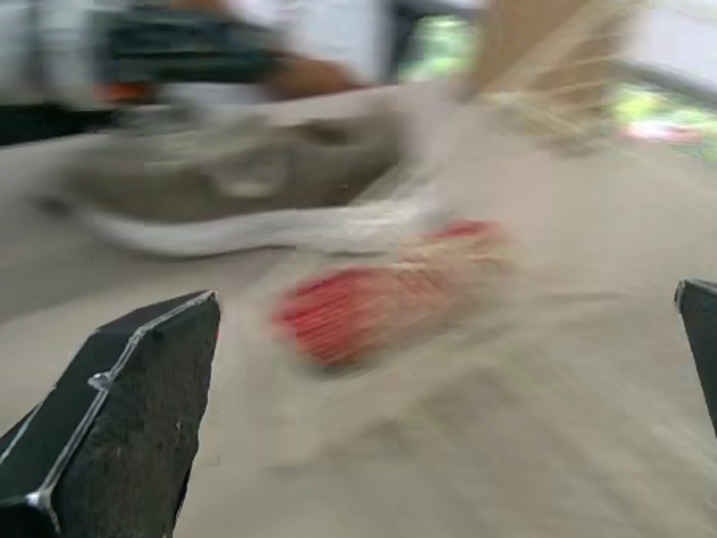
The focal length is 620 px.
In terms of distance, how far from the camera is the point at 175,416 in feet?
0.28

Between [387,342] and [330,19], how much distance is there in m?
0.67

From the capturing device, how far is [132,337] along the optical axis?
0.08 metres

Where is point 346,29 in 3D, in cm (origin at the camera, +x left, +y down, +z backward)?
(1.8, -35.1, -89.3)

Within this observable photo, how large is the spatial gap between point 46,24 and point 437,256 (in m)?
0.25

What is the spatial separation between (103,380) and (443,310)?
0.31 metres

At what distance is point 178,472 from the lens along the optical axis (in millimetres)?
86

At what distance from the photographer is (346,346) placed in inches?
13.91

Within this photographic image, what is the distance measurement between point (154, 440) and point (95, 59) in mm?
311

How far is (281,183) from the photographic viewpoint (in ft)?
1.40

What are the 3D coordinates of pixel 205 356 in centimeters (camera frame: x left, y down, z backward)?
(2.4, 1.4, -9.9)

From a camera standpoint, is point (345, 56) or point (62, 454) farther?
point (345, 56)

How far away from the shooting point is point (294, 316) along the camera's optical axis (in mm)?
364

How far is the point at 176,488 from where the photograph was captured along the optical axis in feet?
0.28

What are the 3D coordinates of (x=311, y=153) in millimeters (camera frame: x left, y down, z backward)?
(32, -79, -422)

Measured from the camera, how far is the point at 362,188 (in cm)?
43.2

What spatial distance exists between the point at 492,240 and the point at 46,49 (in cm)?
27.1

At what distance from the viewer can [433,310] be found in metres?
0.37

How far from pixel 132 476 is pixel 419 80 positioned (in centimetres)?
82.6
